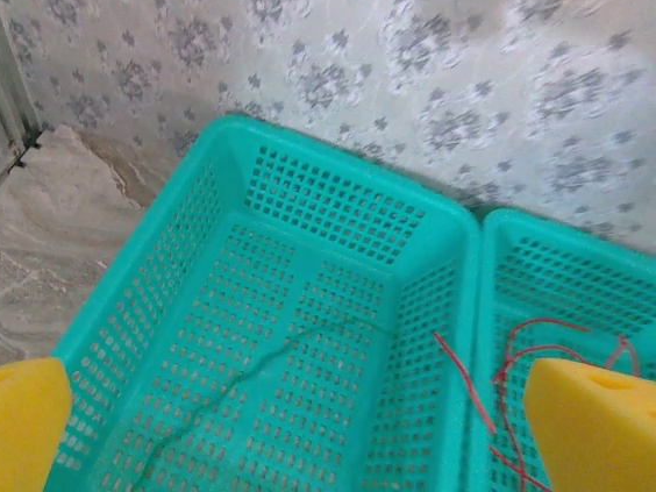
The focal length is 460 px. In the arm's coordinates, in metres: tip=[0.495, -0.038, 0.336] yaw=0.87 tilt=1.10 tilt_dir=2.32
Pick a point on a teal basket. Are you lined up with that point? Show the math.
Teal basket: pixel (251, 349)
Where the gripper would land, going straight down: below the image
Error right in the image ≈ 0.029 m
Error up in the image ≈ 0.120 m
Image right, in the arm's axes = (cos(yaw), sin(yaw)) = (cos(0.87), sin(0.87)) = (0.645, 0.764)
Image up, in the arm's axes = (-sin(yaw), cos(yaw)) = (-0.764, 0.645)
Move = error right × image right + error up × image up = 0.029 × (0.645, 0.764) + 0.120 × (-0.764, 0.645) = (-0.073, 0.100) m
New position = tip + move = (0.495, -0.038) + (-0.073, 0.100) = (0.422, 0.062) m
Length of the move = √((-0.073)² + 0.100²) = 0.124 m
Lined up (within 0.02 m)? 0.124 ≥ 0.02, so no
